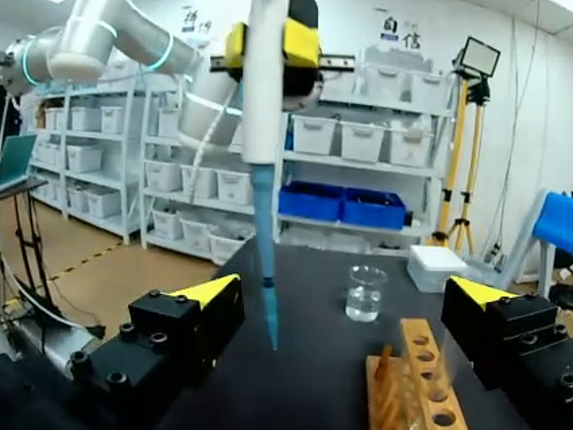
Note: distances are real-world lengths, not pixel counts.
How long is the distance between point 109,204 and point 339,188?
2325 mm

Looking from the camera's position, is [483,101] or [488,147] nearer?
[483,101]

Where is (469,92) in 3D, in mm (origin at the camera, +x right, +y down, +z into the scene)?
(1351, -911, 1662)

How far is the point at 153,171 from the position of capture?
7.007 ft

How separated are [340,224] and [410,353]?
1623 millimetres

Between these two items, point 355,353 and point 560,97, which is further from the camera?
point 560,97

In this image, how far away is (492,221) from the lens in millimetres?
2133

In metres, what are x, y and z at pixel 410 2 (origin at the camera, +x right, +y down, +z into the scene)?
(1.029, -1.909, 1.842)

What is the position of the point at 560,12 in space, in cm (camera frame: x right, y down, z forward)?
(236.8, -178.8, 111.6)

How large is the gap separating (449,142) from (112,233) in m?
3.063

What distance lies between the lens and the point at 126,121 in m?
2.069

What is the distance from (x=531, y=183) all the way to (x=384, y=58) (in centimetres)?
187.8

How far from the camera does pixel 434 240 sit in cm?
168.7

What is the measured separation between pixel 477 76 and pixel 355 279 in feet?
5.598

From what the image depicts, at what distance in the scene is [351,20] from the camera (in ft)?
6.604

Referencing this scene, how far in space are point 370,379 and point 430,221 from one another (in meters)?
2.076

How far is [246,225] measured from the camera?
2248 mm

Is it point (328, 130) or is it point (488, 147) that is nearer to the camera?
point (328, 130)

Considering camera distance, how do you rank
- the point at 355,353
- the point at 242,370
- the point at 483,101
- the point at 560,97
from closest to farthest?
the point at 242,370
the point at 355,353
the point at 483,101
the point at 560,97

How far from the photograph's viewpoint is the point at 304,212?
1889 millimetres

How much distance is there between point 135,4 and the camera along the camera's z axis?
240.1 centimetres

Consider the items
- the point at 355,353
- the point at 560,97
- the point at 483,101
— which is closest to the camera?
the point at 355,353

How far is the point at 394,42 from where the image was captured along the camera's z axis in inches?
77.93
